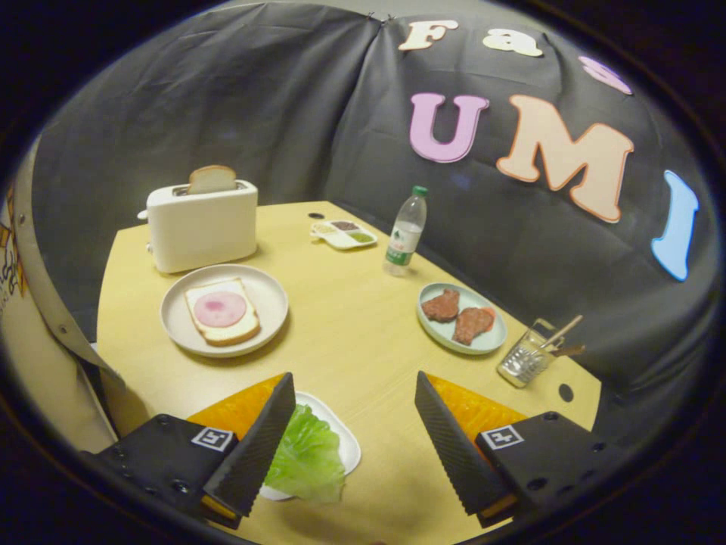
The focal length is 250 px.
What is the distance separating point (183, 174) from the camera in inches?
25.80

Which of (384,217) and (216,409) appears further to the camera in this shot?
(384,217)

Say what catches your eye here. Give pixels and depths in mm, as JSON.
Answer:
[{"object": "greens", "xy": [308, 457], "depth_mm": 184}, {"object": "slice", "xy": [212, 179], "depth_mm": 342}, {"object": "plate", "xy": [265, 303], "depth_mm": 377}, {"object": "small white tray", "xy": [347, 447], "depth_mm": 207}, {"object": "toaster", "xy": [202, 225], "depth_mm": 365}]

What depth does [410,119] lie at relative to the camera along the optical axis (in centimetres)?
69.0

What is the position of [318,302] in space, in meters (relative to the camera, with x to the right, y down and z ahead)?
(-0.081, 0.061, 0.437)

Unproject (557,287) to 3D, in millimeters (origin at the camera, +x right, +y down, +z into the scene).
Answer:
(510, 37, 502)

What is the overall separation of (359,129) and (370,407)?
1.02m

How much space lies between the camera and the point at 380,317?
43.4 centimetres

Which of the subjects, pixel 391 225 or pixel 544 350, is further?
pixel 391 225

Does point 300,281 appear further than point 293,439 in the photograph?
Yes

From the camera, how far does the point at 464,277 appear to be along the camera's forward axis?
29.07 inches

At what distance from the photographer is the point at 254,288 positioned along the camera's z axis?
1.307 ft

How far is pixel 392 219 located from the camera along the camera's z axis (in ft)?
2.93

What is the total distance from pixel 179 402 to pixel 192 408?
2.0 cm

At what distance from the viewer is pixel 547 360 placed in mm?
286

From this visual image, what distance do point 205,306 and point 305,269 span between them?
0.25 metres

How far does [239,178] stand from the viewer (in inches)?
32.31

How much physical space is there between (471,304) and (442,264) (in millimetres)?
317
